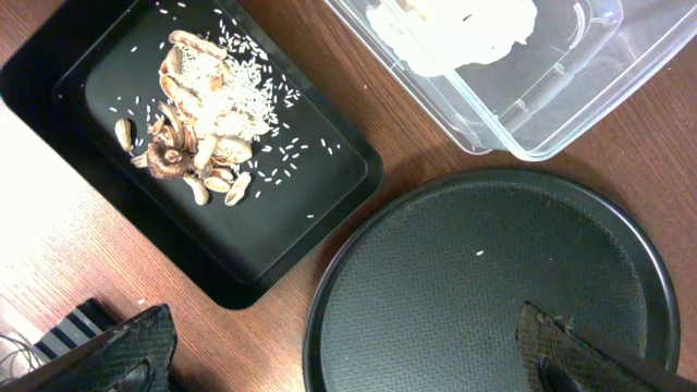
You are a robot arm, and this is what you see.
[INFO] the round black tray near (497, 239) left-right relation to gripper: Right
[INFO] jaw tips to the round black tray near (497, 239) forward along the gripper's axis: 21.9 cm
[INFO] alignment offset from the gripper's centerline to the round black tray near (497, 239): 14.3 cm right / 11.5 cm down
